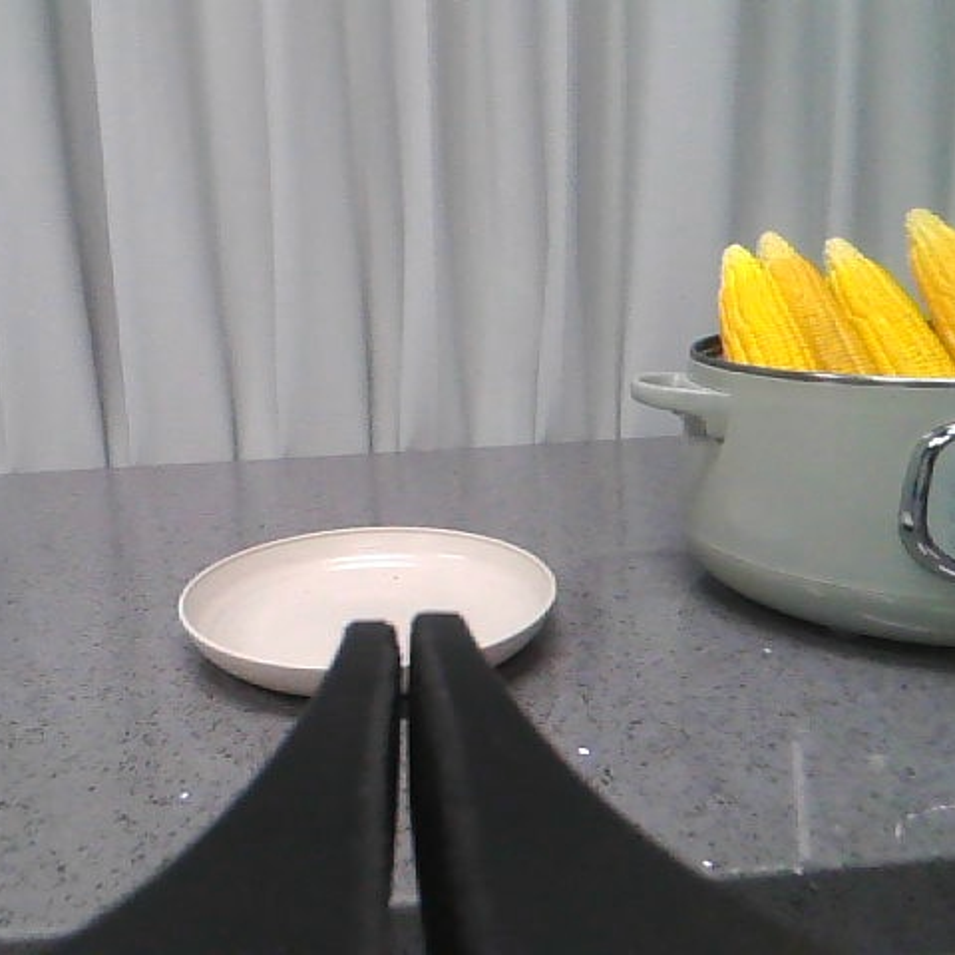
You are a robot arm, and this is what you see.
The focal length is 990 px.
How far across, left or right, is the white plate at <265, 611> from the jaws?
65 millimetres to the left, approximately.
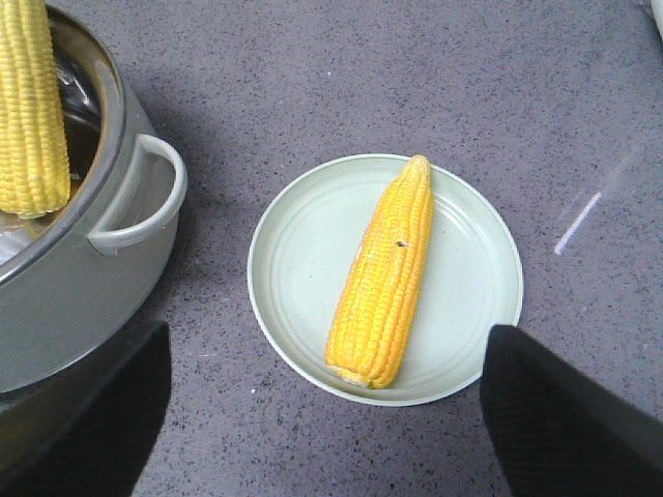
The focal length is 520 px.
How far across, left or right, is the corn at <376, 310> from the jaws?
31 millimetres to the right, approximately.
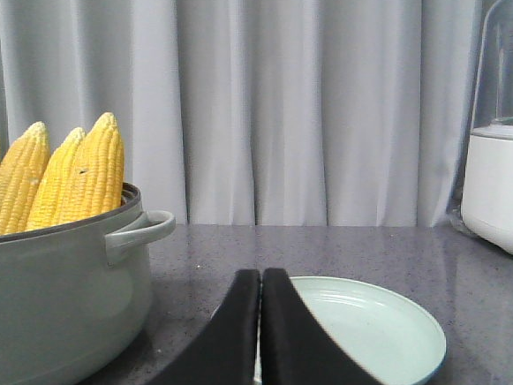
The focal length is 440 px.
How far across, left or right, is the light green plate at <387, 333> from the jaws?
112 millimetres to the right, approximately.
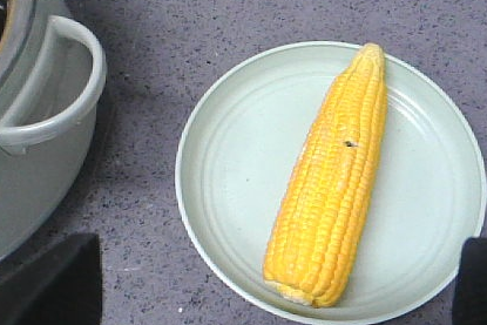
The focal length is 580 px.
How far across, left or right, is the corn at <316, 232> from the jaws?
20 millimetres to the right, approximately.
